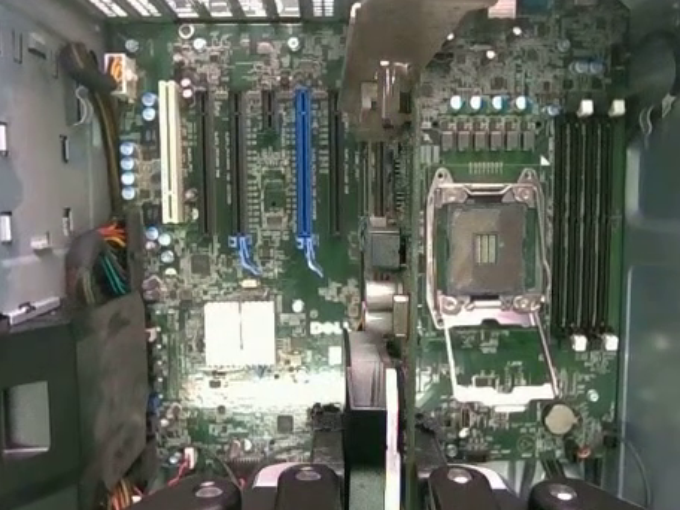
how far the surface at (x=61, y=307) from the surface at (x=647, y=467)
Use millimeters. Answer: I get 348 mm.
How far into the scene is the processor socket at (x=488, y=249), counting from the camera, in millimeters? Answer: Roughly 379 mm.
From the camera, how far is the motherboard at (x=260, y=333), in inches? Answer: Close to 14.7 in.
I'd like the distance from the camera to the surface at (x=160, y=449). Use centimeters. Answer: About 38.8 cm.
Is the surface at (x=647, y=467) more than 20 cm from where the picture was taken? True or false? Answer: True.
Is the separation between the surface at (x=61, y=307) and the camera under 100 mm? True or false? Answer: False.
